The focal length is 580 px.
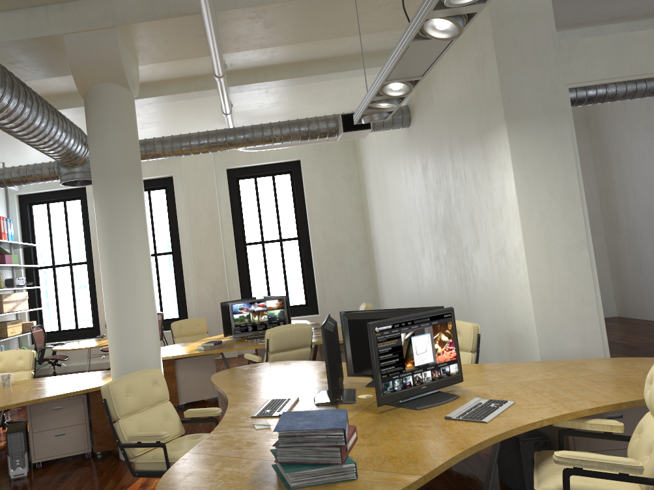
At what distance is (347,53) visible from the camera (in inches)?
310

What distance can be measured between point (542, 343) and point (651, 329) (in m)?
6.39

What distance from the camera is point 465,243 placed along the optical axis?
6899mm

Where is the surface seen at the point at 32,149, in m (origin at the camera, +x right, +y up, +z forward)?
(-5.45, 1.80, 9.98)

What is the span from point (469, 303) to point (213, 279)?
613cm

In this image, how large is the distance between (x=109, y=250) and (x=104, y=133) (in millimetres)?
1155

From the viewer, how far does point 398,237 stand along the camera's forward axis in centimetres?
980

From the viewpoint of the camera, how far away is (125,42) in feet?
18.2

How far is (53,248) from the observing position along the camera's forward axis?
1188 centimetres

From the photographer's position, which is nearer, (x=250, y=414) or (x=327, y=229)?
(x=250, y=414)

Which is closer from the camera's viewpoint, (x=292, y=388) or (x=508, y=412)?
(x=508, y=412)

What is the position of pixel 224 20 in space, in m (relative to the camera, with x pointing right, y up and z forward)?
(-0.99, 2.18, 5.52)

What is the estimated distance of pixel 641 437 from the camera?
317cm

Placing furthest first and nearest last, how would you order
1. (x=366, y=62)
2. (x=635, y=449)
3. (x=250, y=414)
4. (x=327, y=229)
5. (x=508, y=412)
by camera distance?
(x=327, y=229) > (x=366, y=62) > (x=250, y=414) > (x=508, y=412) > (x=635, y=449)

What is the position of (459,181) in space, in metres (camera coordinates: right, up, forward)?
(1.44, 0.70, 6.84)

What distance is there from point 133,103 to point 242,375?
293 centimetres

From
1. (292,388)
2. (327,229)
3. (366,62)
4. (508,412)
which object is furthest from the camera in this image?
(327,229)

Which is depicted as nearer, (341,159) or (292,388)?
(292,388)

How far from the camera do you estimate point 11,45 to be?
16.9 ft

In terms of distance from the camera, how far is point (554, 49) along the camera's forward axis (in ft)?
18.5

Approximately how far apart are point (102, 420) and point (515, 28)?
533 centimetres

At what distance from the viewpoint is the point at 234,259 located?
12.0m

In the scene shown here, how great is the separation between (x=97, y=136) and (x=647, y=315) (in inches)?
419
